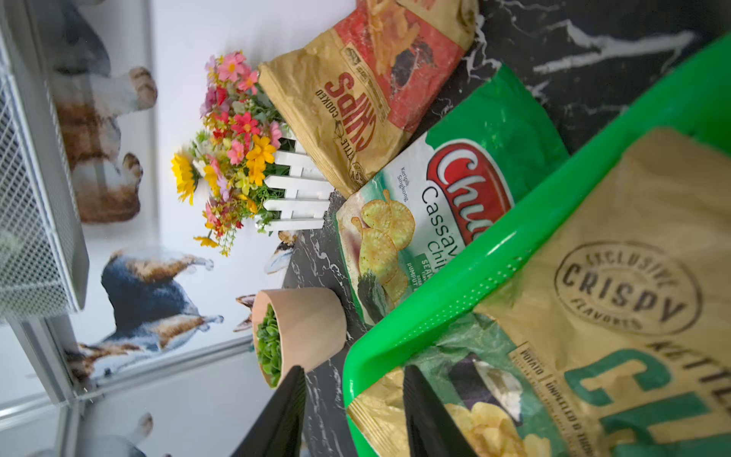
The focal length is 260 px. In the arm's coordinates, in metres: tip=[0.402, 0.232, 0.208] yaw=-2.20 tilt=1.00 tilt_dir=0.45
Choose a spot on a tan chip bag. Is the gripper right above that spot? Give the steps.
Tan chip bag: at (351, 89)
Going straight down, the gripper lands at: (497, 315)
Error right in the image ≈ -0.234 m
Error up in the image ≈ 0.227 m
Image right, in the arm's axes = (cos(yaw), sin(yaw)) = (cos(-2.20), sin(-2.20)) = (-0.589, -0.808)
Image up, in the arm's axes = (-sin(yaw), cos(yaw)) = (0.808, -0.589)
Move = error right · image right + error up · image up = -0.234 · (-0.589, -0.808) + 0.227 · (0.808, -0.589) = (0.321, 0.055) m
Goal = tip + move = (0.402, 0.232) + (0.321, 0.055) = (0.723, 0.287) m
Distance to move = √(0.321² + 0.055²) = 0.326 m
Lined up (within 0.02 m)? 0.326 ≥ 0.02, so no
